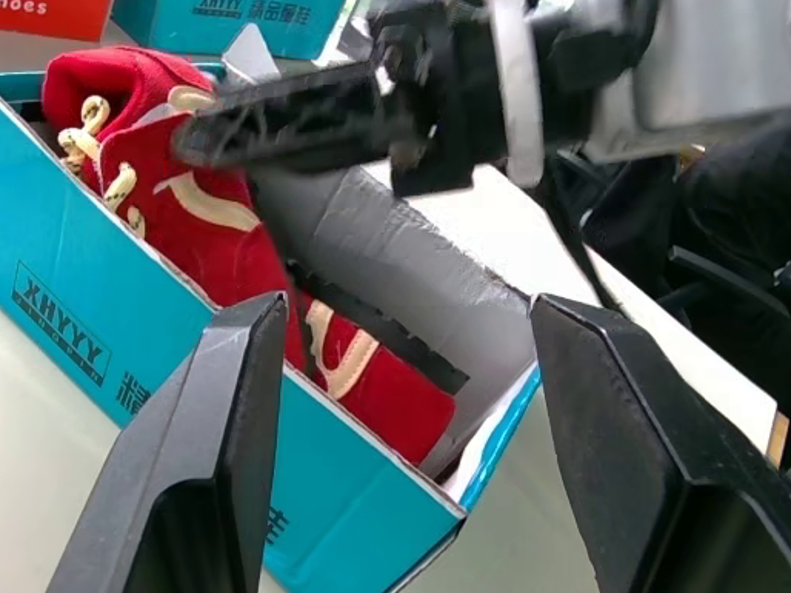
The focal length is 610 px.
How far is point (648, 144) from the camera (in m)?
0.195
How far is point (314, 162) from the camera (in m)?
0.193
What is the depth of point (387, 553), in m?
0.173
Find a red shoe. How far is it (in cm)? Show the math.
Location: (388, 396)
Edge pixels: (311, 333), (439, 437)
Span in the image = sqrt((439 - 311)^2 + (437 - 333)^2) = 165 px
Real span: about 6.2 cm
Distance = focal length * real span / span in the image = 610 * 6.2 / 165 = 22.9 cm
